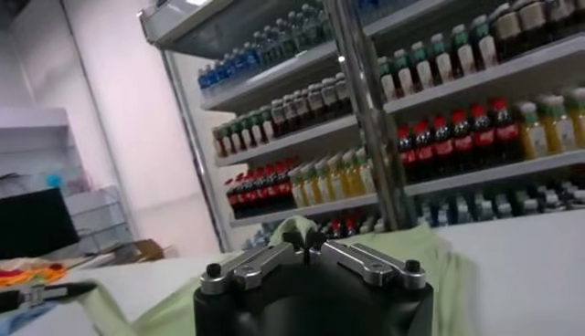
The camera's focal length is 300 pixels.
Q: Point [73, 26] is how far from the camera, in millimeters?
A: Approx. 2955 mm.
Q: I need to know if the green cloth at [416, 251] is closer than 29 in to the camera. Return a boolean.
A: True
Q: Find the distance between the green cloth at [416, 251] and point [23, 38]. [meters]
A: Approx. 4.653 m.
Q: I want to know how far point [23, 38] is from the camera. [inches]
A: Approx. 133.5 in.
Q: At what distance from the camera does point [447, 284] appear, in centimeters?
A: Approx. 38.4 cm.
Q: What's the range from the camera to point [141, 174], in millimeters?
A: Approx. 2943 mm.
